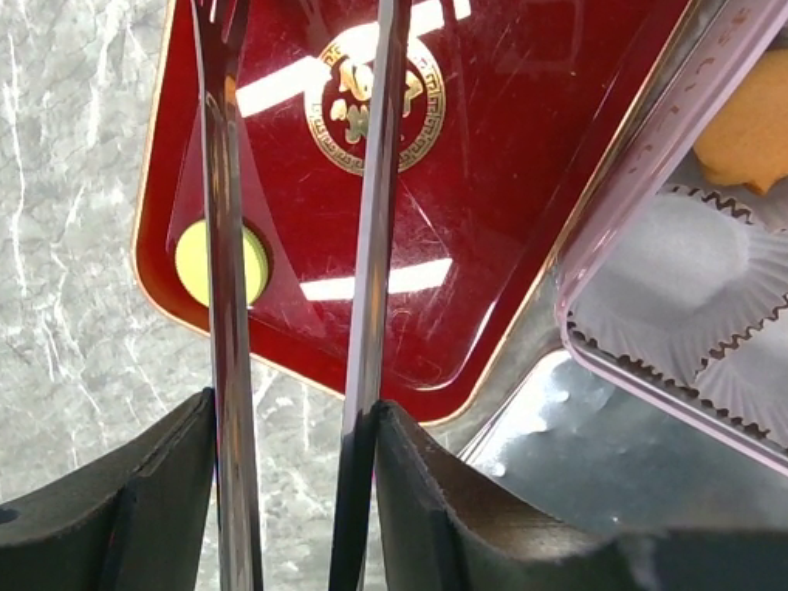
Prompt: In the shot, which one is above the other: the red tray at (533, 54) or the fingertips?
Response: The red tray at (533, 54)

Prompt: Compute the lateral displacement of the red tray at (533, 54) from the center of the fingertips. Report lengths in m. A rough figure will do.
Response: Right: 0.08 meters

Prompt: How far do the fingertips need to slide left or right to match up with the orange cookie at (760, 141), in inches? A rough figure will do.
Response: Right: 5 inches

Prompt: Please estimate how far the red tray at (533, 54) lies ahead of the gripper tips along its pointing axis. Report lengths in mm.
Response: Approximately 129 millimeters

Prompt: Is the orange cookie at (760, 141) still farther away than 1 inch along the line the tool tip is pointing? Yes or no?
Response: Yes

